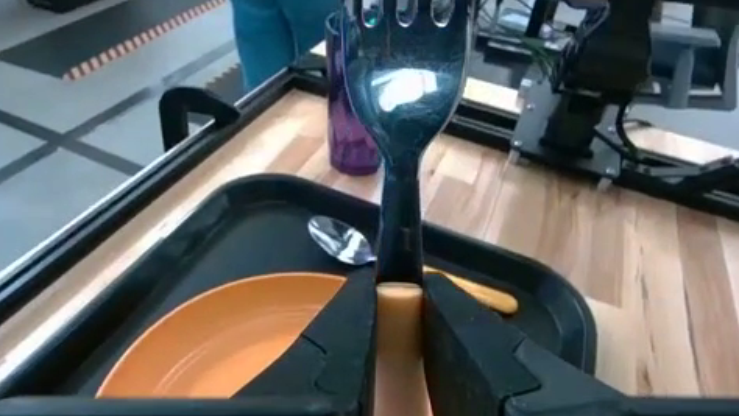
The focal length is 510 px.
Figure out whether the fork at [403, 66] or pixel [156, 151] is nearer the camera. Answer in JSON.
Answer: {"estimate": "fork at [403, 66]"}
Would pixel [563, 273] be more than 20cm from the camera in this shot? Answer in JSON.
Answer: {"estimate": true}
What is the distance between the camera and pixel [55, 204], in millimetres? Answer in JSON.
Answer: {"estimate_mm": 1683}
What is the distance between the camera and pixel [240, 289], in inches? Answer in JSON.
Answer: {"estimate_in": 14.9}
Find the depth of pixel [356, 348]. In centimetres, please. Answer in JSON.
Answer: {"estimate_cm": 7.1}
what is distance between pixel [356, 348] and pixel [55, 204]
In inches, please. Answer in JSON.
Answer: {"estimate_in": 76.2}
